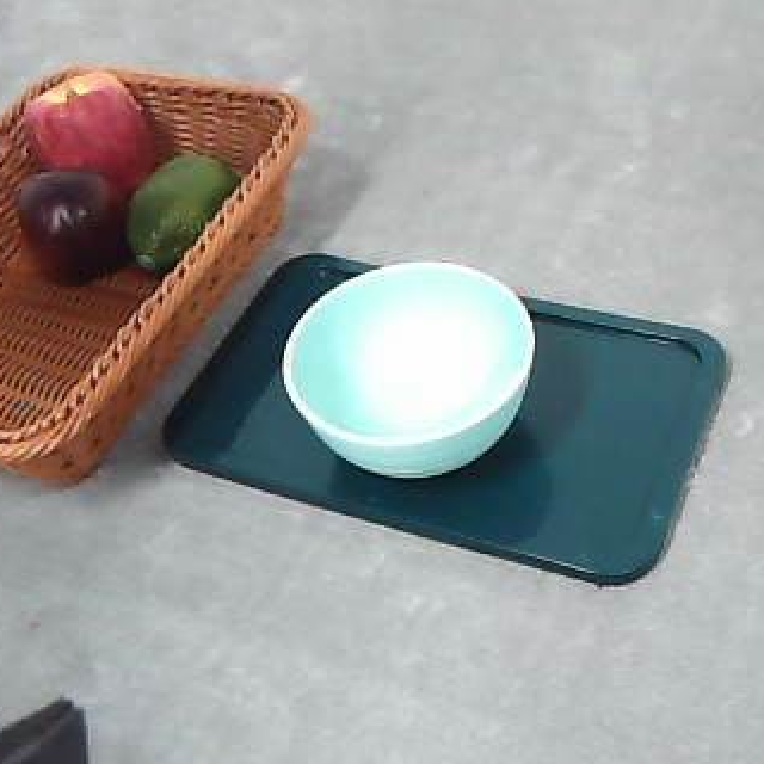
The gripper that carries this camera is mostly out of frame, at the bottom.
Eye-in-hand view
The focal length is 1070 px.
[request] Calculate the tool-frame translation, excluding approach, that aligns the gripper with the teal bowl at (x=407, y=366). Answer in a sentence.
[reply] To center the teal bowl at (x=407, y=366) on the tool axis, the gripper moves 38 mm to the left and 77 mm down.
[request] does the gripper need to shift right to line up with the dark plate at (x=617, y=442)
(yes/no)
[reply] yes
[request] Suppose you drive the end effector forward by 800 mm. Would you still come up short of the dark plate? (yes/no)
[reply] no
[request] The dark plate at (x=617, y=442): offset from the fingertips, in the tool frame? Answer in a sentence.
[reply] It's 68 mm to the right, 107 mm down and 400 mm forward.
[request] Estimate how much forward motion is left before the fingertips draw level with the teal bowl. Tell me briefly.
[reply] About 434 mm, forward only.
